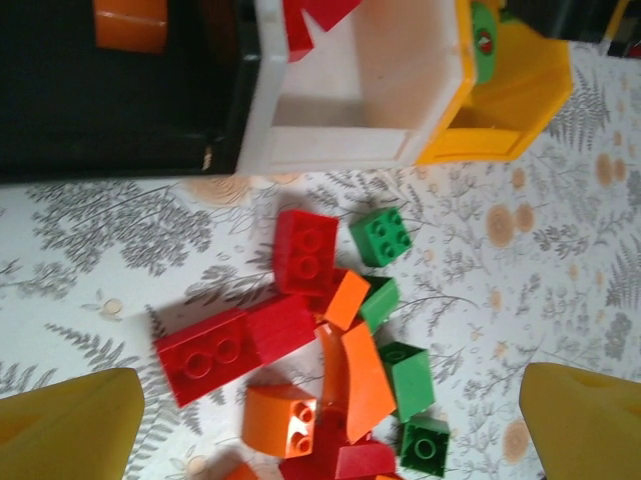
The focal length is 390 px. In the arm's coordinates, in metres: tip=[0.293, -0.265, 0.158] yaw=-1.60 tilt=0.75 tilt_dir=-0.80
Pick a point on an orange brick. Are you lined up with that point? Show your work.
Orange brick: pixel (130, 21)
Going straight down, the gripper lands at: (191, 319)
Gap right in the image: about -0.033 m
Gap up in the image: about 0.148 m
Image right, in the arm's axes = (cos(yaw), sin(yaw)) = (cos(-1.60), sin(-1.60)) = (-0.029, -1.000)
Image up, in the arm's axes = (-sin(yaw), cos(yaw)) = (1.000, -0.029)
Move = gap right * image right + gap up * image up = -0.033 * (-0.029, -1.000) + 0.148 * (1.000, -0.029) = (0.149, 0.029) m
New position = tip + move = (0.293, -0.265) + (0.149, 0.029) = (0.442, -0.236) m
Distance to move = sqrt(0.149^2 + 0.029^2) = 0.152 m
Lined up (within 0.02 m)? 0.152 >= 0.02, so no
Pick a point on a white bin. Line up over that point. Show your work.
White bin: pixel (341, 130)
Going straight down, the gripper lands at: (191, 319)
Gap right in the image: about 0.070 m
Gap up in the image: about 0.102 m
Image right, in the arm's axes = (cos(yaw), sin(yaw)) = (cos(-1.60), sin(-1.60)) = (-0.029, -1.000)
Image up, in the arm's axes = (-sin(yaw), cos(yaw)) = (1.000, -0.029)
Move = gap right * image right + gap up * image up = 0.070 * (-0.029, -1.000) + 0.102 * (1.000, -0.029) = (0.100, -0.073) m
New position = tip + move = (0.293, -0.265) + (0.100, -0.073) = (0.393, -0.338) m
Distance to move = sqrt(0.100^2 + (-0.073)^2) = 0.124 m
Already lined up (within 0.02 m)? 0.124 >= 0.02, so no
